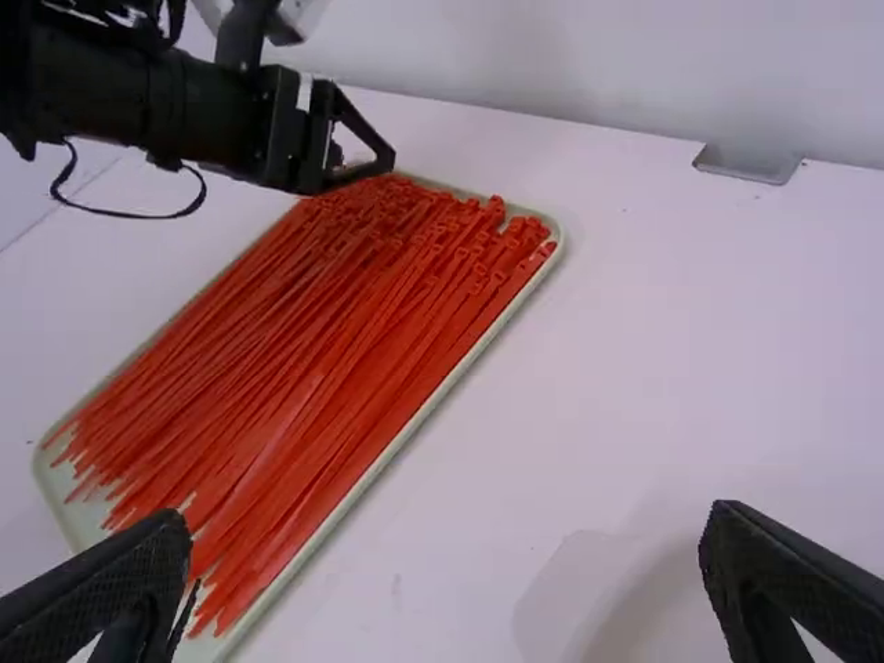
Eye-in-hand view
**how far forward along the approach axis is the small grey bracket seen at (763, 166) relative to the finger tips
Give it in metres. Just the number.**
0.327

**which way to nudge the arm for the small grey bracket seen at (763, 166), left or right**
right

